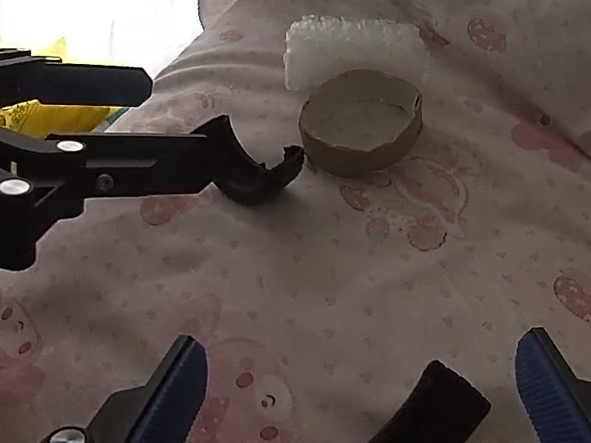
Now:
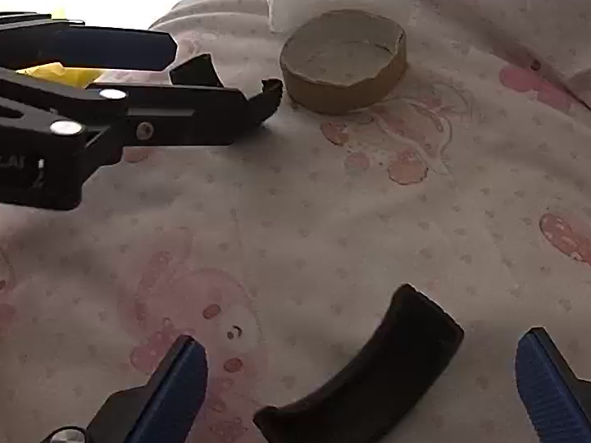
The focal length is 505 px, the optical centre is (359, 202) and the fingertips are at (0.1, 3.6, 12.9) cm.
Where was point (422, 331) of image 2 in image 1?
[450, 402]
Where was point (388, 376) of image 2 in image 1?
[418, 442]
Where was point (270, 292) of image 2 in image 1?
[301, 361]
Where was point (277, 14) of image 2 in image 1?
[294, 73]
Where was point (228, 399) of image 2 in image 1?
out of view
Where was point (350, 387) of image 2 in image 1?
out of view
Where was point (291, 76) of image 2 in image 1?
[311, 140]
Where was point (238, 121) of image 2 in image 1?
[262, 189]
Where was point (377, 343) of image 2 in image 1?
[407, 412]
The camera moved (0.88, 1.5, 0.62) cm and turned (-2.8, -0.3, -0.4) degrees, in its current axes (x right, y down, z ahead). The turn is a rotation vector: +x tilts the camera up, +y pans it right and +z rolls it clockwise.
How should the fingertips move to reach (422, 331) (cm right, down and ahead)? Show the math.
Same point in image 1: (450, 402)
Lens distortion: too large to triangulate
Depth by eye ≈ 11.6 cm
Right of the camera = (x - centre x) × depth / focal length = (422 - 359) × 11.6 / 505 = 1.4 cm
Down from the camera = (y - centre y) × depth / focal length = (331 - 202) × 11.6 / 505 = 3.0 cm
Offset = (right, down, depth) - fingertips = (1.4, 3.0, 11.6) - (0.1, 3.6, 12.9) = (1.3, -0.6, -1.3) cm
Would the fingertips close on that exact spot? yes
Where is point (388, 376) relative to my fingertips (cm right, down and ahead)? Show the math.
Same point in image 1: (418, 442)
Lens distortion: too large to triangulate
Depth by eye ≈ 11.8 cm
Right of the camera ≈ 0.7 cm
Down from the camera ≈ 4.3 cm
Offset = (right, down, depth) - fingertips = (0.7, 4.3, 11.8) - (0.1, 3.6, 12.9) = (0.6, 0.7, -1.1) cm
Would the fingertips close on that exact spot? yes
